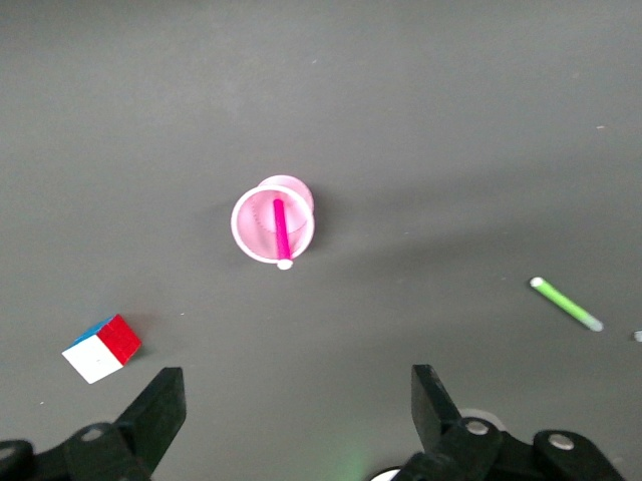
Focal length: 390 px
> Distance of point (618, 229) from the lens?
53.0 centimetres
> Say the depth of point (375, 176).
51.0 centimetres
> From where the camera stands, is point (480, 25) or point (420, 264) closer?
Point (480, 25)
